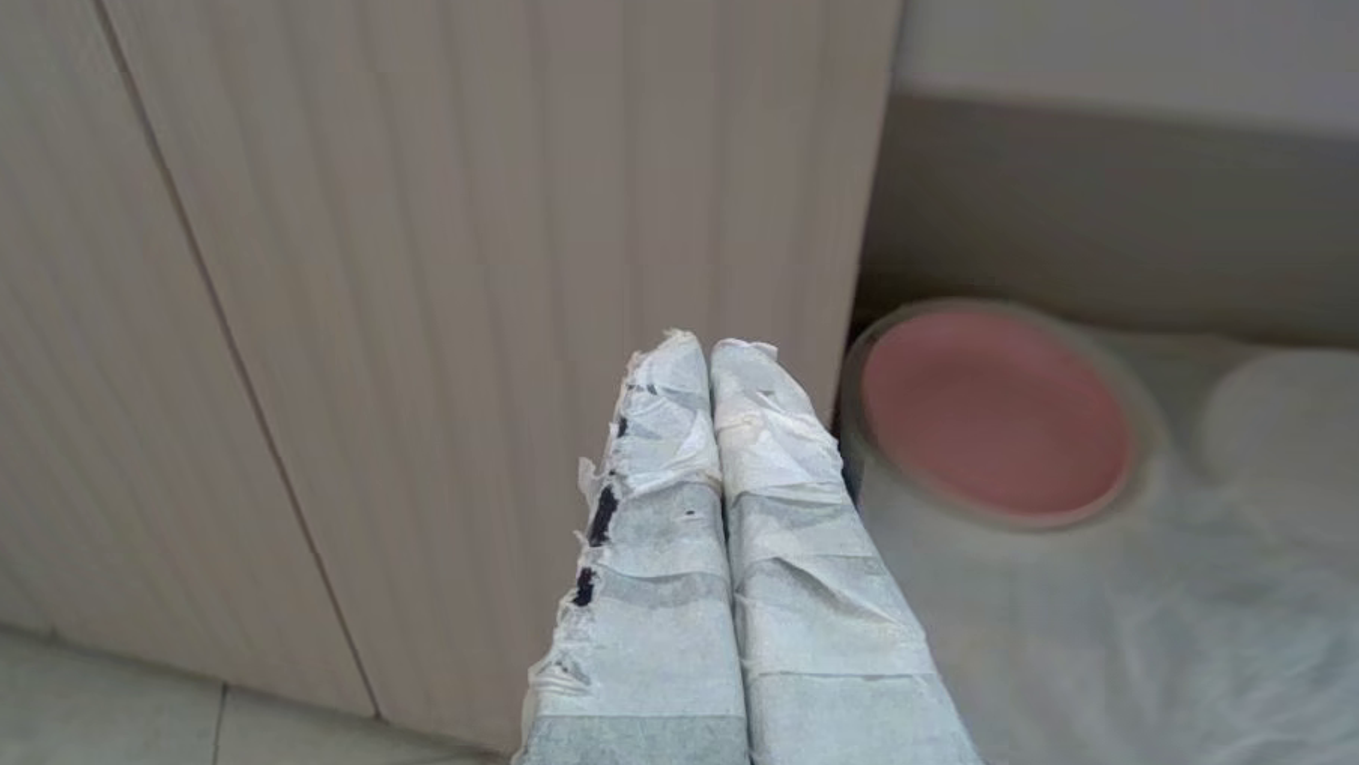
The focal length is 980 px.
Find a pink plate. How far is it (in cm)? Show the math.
Pixel: (994, 415)
Endpoints: (867, 356), (1131, 471)
Size in the image = sqrt((1131 - 867)^2 + (471 - 356)^2) = 288 px
Physical size ≈ 20.4 cm
Distance from the camera = focal length * physical size / size in the image = 980 * 20.4 / 288 = 69.4 cm
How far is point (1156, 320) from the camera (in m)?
0.89
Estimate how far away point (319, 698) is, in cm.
105.5
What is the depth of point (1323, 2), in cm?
36.9
